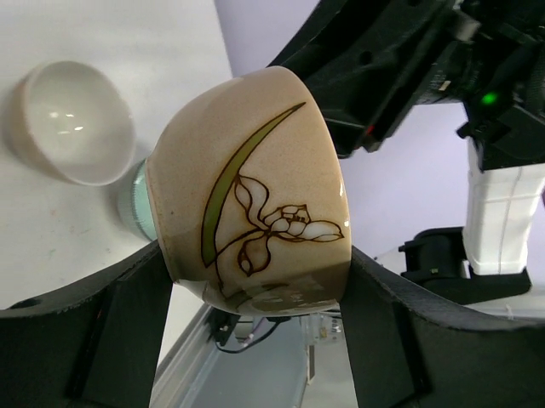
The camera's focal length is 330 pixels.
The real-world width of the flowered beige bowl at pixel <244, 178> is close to 6.9 cm.
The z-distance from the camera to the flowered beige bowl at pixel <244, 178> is 11.2 cm.
